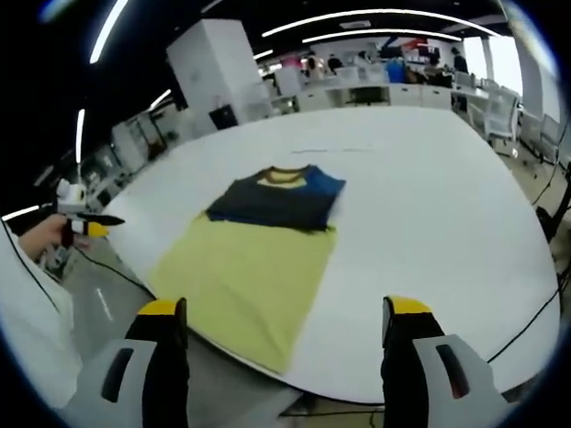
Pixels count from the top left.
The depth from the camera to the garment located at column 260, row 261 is 0.319 m.
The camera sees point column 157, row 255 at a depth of 0.420 m.
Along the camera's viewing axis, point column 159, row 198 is 0.728 m out.
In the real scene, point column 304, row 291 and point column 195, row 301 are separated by 0.191 m, point to point.
